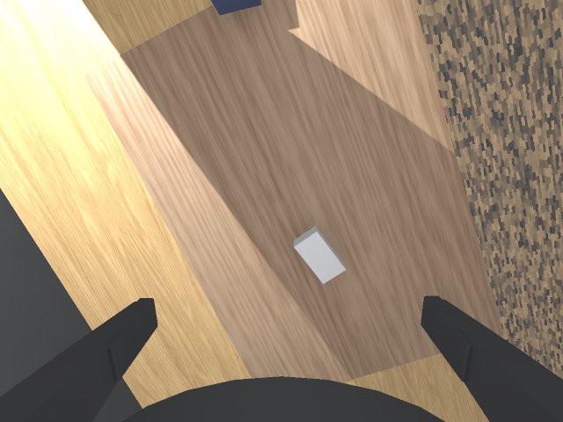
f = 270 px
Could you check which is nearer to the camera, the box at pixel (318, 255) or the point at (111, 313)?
The box at pixel (318, 255)
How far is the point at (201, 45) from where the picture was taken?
Around 348 millimeters
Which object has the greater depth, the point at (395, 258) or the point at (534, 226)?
The point at (534, 226)
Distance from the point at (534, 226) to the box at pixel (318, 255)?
Around 1151 millimeters
